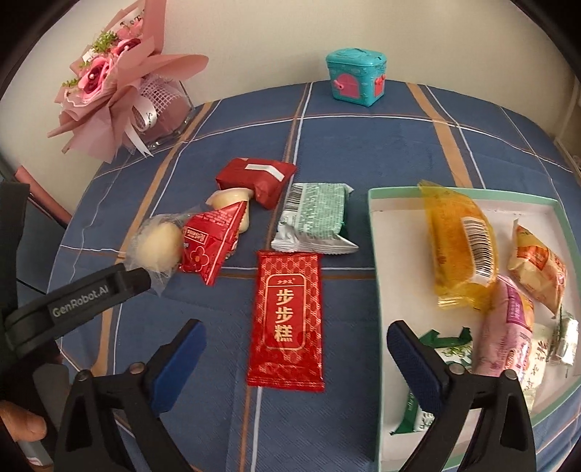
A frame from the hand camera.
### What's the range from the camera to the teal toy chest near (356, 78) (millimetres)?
239 millimetres

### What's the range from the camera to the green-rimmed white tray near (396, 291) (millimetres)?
163 millimetres

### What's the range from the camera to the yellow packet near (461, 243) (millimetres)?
123 millimetres

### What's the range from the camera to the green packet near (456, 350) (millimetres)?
112 millimetres

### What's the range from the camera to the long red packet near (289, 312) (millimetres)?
167 millimetres

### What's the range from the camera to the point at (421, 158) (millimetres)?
214 millimetres

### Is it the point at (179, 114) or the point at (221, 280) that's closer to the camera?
The point at (221, 280)

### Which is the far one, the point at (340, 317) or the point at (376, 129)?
The point at (376, 129)

